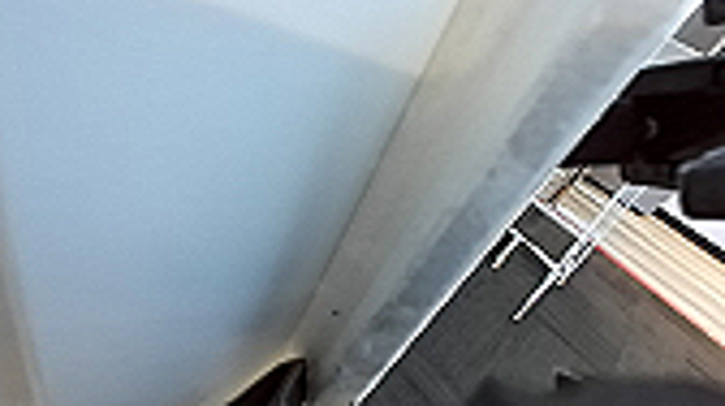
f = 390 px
Point [532, 261] lies at roughly 2.03m from the camera.
The camera sees point [645, 244] at a depth of 2.69m.
The image puts point [627, 317] at a depth of 1.95m.
Point [580, 360] and point [645, 244] sit about 1.59m from each other.
For point [580, 360] versus point [545, 295], closer to the camera is point [580, 360].
